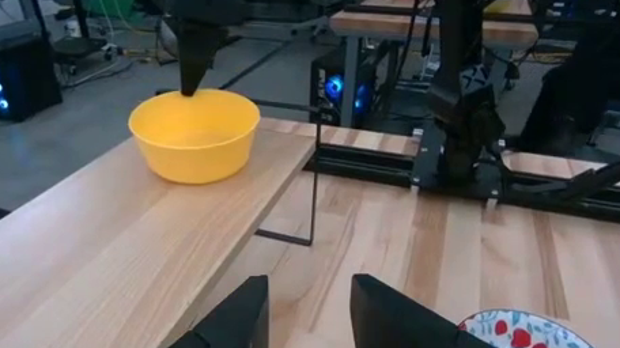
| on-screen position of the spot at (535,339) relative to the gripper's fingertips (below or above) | below |
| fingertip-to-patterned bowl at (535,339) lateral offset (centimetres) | 21.9 right |
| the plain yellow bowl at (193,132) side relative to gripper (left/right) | left |
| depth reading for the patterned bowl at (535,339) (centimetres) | 38.4 |
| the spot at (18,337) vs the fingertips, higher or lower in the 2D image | lower |
